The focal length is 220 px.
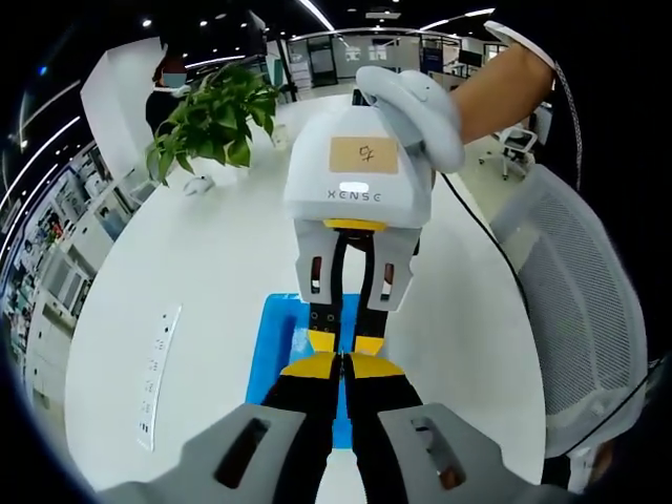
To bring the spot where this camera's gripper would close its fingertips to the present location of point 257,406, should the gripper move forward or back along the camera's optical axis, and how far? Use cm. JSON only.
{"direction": "back", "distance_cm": 6.1}

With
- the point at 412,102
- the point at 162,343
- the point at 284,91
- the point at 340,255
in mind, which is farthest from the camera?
the point at 284,91

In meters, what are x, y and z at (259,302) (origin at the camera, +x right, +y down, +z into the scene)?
(-0.120, 0.074, 0.312)

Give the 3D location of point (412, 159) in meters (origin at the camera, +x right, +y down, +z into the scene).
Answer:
(0.031, -0.041, 0.087)

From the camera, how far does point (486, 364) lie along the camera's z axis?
20.8 cm

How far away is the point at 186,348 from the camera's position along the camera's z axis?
10.48 inches

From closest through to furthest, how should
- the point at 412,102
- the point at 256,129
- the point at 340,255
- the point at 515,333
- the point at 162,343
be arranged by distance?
the point at 412,102 → the point at 340,255 → the point at 515,333 → the point at 162,343 → the point at 256,129

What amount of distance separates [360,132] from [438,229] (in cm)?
33.1

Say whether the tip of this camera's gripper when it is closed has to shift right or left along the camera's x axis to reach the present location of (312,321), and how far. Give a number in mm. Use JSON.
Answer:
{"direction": "left", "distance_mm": 24}

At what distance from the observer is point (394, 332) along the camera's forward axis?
26.1cm

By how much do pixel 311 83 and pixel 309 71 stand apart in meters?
0.34

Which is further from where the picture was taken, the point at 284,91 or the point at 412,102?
the point at 284,91

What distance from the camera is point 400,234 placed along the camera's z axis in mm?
138

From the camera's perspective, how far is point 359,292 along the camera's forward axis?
1.003 ft

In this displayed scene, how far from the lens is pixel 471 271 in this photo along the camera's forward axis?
29.9 cm

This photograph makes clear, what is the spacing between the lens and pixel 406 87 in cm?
6.7

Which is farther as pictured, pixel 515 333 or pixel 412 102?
pixel 515 333

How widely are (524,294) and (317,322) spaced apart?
31.7cm

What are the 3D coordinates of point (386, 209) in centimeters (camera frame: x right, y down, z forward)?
(1.7, -1.6, 7.6)

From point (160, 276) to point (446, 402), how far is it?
0.57 meters

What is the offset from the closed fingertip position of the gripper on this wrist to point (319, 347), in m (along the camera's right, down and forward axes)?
(-0.019, 0.012, 0.041)

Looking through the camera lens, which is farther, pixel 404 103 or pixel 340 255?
pixel 340 255

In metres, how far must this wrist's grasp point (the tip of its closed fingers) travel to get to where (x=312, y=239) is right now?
0.08

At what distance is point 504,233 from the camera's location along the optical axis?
0.33m

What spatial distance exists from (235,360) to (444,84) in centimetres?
545.8

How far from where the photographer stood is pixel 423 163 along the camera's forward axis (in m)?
0.09

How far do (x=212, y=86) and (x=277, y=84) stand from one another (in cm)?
118.3
